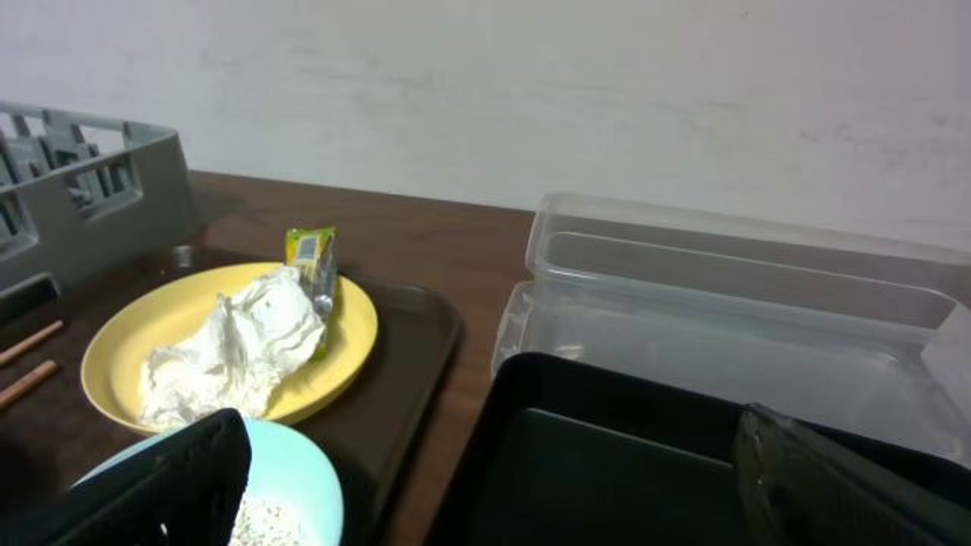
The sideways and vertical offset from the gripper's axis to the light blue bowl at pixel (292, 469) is 3.6 inches left and 4.5 inches down.
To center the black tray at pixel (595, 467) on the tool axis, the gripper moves 2.6 inches right and 6.1 inches down.
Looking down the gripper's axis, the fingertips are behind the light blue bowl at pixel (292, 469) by 4.1 inches.
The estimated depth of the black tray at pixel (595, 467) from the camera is 11.5 inches.
